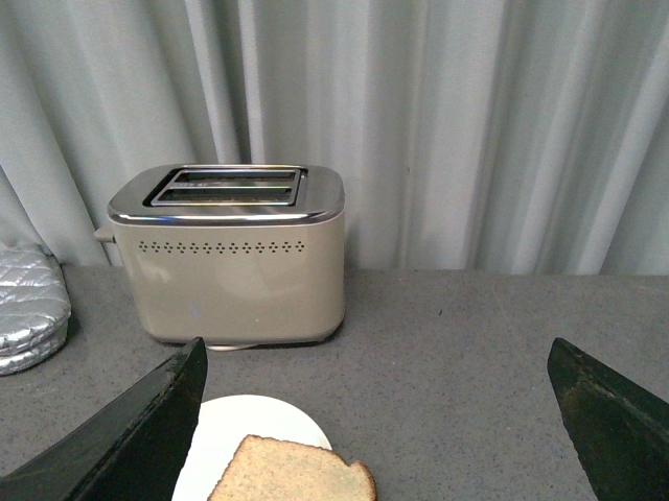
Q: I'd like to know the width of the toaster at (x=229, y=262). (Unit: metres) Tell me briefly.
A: The breadth of the toaster at (x=229, y=262) is about 0.236 m.
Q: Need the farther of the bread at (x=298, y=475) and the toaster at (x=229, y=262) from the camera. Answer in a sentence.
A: In terms of distance to the camera, between the bread at (x=298, y=475) and the toaster at (x=229, y=262) the larger belongs to the toaster.
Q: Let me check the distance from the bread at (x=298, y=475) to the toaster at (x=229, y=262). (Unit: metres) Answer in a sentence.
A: The bread at (x=298, y=475) and the toaster at (x=229, y=262) are 0.210 m apart.
